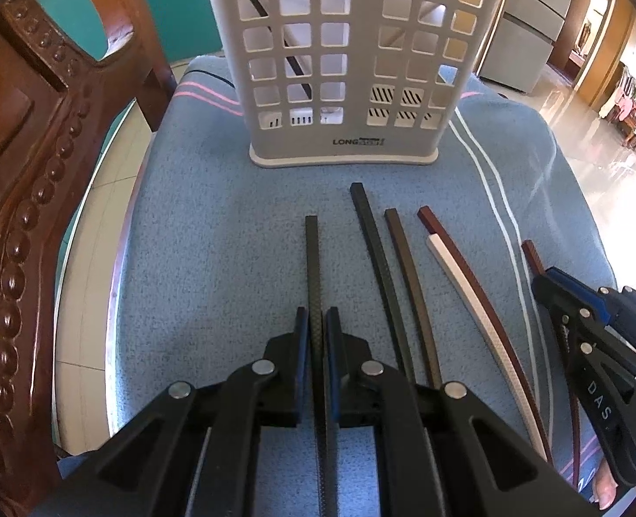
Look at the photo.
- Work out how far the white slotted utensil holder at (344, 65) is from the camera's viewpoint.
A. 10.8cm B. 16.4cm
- A
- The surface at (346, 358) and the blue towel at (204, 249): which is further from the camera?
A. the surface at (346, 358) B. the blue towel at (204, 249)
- B
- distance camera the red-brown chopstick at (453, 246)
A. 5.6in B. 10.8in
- A
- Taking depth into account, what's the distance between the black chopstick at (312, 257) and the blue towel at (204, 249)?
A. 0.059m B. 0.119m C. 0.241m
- A
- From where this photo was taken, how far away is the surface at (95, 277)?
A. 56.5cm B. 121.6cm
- A
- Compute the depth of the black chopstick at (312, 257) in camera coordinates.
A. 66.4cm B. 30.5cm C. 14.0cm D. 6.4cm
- C
